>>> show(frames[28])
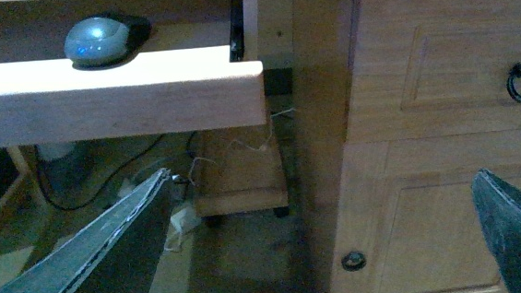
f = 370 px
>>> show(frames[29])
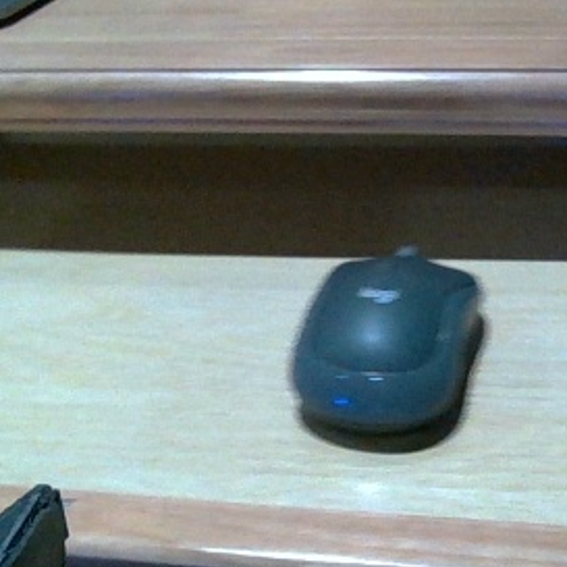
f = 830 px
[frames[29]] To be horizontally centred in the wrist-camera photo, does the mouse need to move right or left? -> left
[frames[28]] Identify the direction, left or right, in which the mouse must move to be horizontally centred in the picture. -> right
